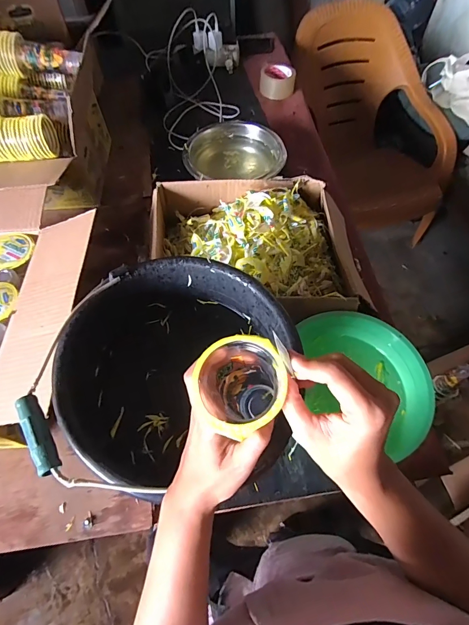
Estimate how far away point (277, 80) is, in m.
0.978
